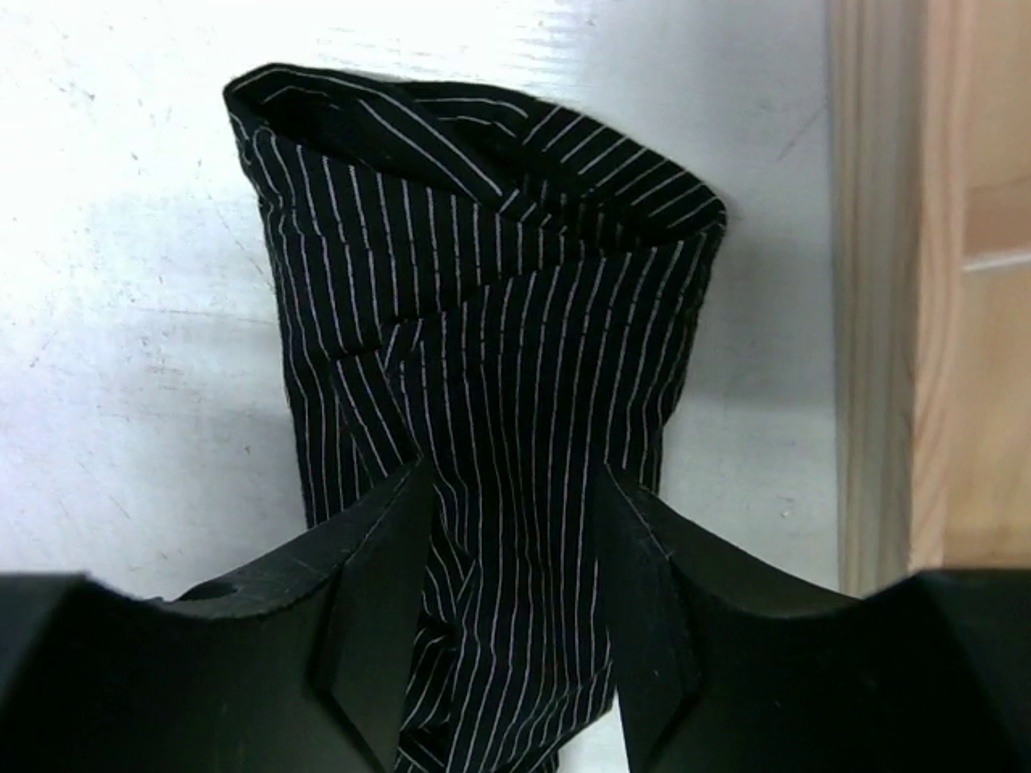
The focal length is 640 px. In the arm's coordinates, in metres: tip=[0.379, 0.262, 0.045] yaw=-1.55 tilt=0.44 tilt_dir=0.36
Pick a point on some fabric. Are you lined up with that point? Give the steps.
Fabric: at (485, 308)
Going straight down, the gripper lands at: (514, 414)
Offset right in the image ~ -0.008 m
Offset up in the image ~ 0.028 m
Image right, in the arm's axes = (cos(yaw), sin(yaw)) = (cos(-1.55), sin(-1.55)) = (0.021, -1.000)
Image up, in the arm's axes = (-sin(yaw), cos(yaw)) = (1.000, 0.021)
Move = offset right * image right + offset up * image up = -0.008 * (0.021, -1.000) + 0.028 * (1.000, 0.021) = (0.028, 0.009) m
New position = tip + move = (0.379, 0.262) + (0.028, 0.009) = (0.407, 0.271) m
Length of the move = sqrt(0.028**2 + 0.009**2) = 0.029 m
Lined up (within 0.02 m)? 0.029 >= 0.02, so no
